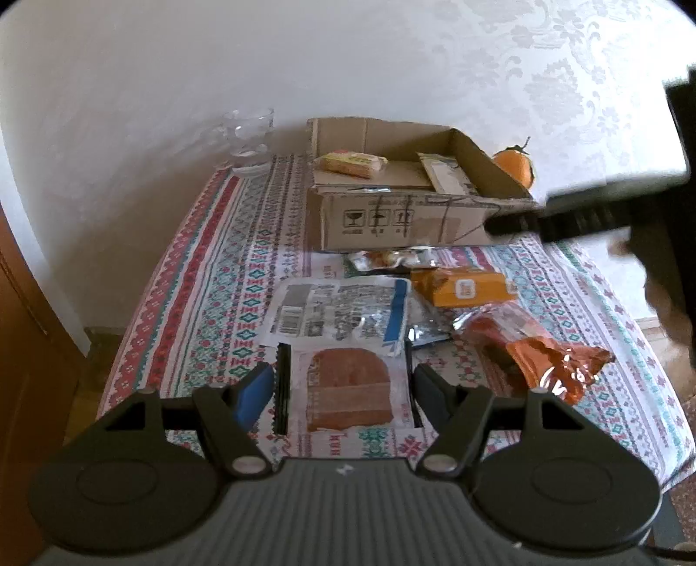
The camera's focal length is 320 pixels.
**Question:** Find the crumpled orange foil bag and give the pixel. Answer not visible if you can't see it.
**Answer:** <535, 353>

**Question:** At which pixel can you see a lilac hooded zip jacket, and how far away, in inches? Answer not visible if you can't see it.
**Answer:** not visible

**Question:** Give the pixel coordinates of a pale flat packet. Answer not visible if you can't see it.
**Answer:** <448, 174>

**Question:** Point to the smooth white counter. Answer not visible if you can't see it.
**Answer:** not visible

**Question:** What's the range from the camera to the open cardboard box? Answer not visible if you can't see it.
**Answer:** 12.3 in.

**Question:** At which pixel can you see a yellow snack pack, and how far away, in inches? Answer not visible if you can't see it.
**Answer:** <350, 163>, 16.6 in

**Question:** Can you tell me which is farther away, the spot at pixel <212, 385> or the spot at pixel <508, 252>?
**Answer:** The spot at pixel <508, 252>.

